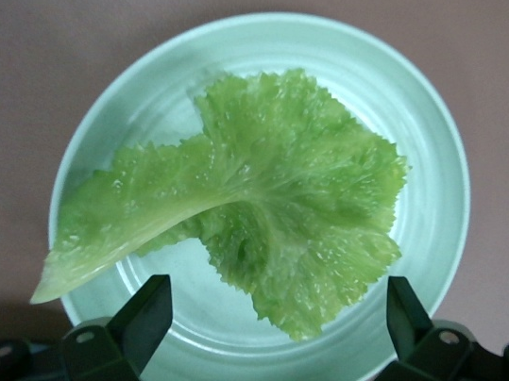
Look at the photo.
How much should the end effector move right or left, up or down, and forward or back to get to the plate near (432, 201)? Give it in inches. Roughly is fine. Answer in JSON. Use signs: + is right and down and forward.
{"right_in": 3, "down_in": -1, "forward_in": 2}

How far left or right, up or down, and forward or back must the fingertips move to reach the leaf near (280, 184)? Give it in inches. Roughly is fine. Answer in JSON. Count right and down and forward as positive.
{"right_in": 0, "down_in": -2, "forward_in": 0}

